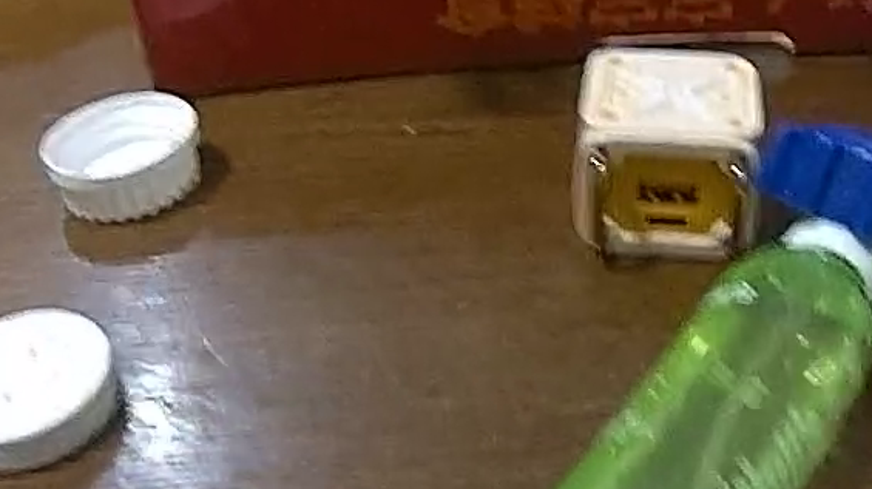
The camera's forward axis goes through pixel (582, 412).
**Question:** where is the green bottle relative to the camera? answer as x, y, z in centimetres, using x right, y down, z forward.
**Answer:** 2.1, 1.2, 17.7

